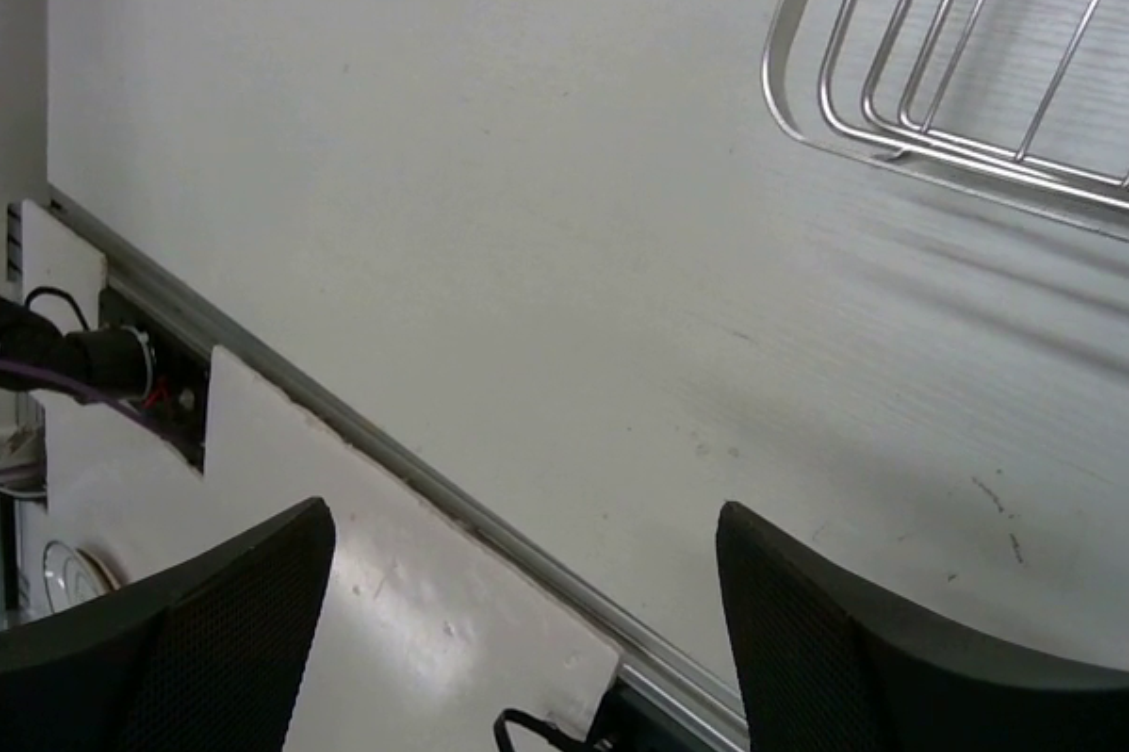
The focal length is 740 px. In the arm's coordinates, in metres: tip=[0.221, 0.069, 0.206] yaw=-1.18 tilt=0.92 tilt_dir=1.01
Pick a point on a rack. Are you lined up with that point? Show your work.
Rack: at (909, 36)
Spot straight below the gripper: (833, 409)
Error right in the image: about 0.019 m
Error up in the image: about 0.139 m
Image right, in the arm's axes = (cos(yaw), sin(yaw)) = (cos(-1.18), sin(-1.18)) = (0.381, -0.925)
Image up, in the arm's axes = (-sin(yaw), cos(yaw)) = (0.925, 0.381)
Move = error right * image right + error up * image up = 0.019 * (0.381, -0.925) + 0.139 * (0.925, 0.381) = (0.136, 0.035) m
Target = tip + move = (0.221, 0.069) + (0.136, 0.035) = (0.357, 0.104) m
Distance to move = sqrt(0.136^2 + 0.035^2) = 0.140 m
Lined up (within 0.02 m)? 0.140 >= 0.02, so no
